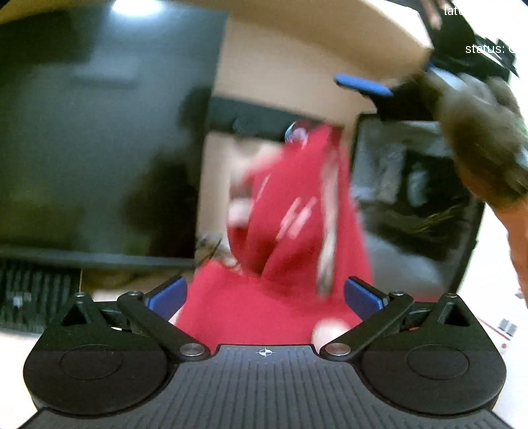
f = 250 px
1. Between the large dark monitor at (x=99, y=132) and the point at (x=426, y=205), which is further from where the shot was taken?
My answer is the point at (x=426, y=205).
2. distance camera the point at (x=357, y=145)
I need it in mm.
The point at (x=357, y=145) sits about 536 mm away.
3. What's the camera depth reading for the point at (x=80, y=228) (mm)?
The depth is 251 mm.
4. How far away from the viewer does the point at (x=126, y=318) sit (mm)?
Maybe 76 mm.
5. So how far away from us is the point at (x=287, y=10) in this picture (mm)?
It's roughly 359 mm from the lens.
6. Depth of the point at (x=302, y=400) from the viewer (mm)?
It's roughly 40 mm from the lens.
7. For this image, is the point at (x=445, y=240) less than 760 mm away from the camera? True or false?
true
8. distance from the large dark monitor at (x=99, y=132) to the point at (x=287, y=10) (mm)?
About 406 mm.
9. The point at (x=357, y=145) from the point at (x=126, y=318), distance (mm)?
roughly 568 mm
